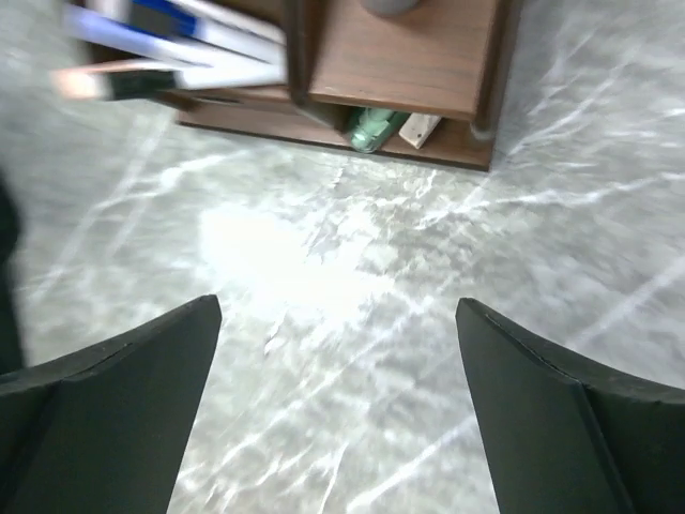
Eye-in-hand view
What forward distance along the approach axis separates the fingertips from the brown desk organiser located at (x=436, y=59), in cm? 8.0 cm
